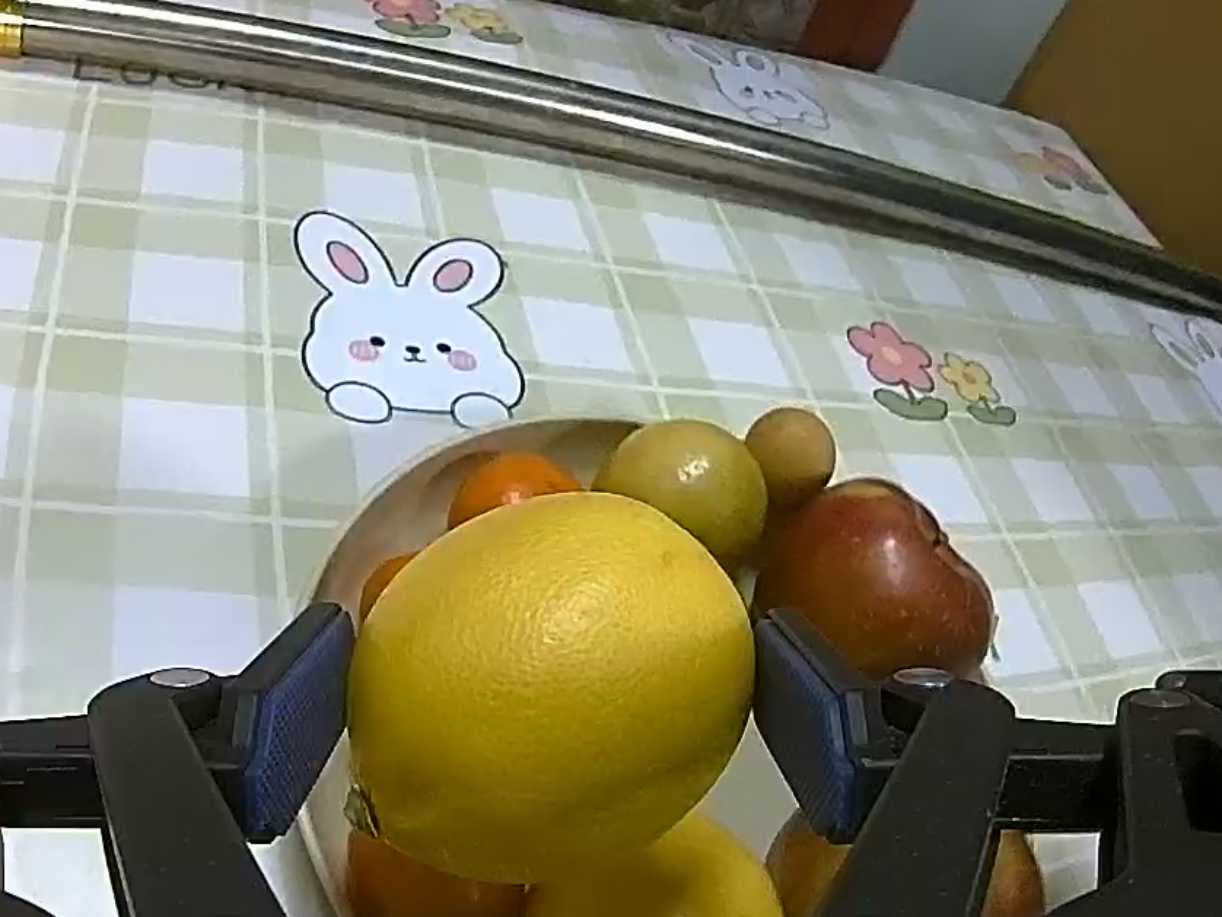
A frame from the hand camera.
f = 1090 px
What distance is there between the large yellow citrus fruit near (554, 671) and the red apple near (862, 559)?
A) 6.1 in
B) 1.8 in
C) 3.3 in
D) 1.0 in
A
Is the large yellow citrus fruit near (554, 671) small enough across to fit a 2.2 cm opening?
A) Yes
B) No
B
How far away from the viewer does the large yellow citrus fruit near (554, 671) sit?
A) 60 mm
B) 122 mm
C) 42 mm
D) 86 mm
B
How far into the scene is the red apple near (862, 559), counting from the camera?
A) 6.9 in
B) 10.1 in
B
